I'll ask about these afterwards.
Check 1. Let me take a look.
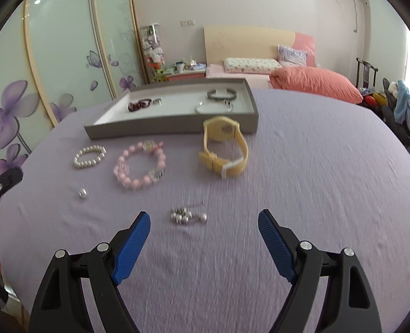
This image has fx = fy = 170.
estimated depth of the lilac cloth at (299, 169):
0.184 m
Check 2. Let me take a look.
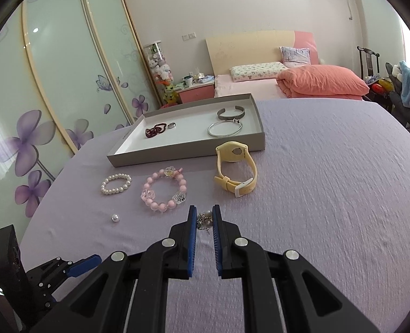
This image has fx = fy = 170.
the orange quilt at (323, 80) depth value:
0.794 m
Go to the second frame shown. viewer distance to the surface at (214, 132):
0.339 m
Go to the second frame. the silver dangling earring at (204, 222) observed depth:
0.123 m
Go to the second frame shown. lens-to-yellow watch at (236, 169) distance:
0.248 m
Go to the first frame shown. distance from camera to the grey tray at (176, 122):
0.240 m
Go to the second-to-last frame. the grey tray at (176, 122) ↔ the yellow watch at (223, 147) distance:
0.081 m
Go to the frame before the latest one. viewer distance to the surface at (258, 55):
1.682 m
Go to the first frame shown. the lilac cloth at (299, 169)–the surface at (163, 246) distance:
0.178 m
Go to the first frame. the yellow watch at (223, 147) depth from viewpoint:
0.224 m
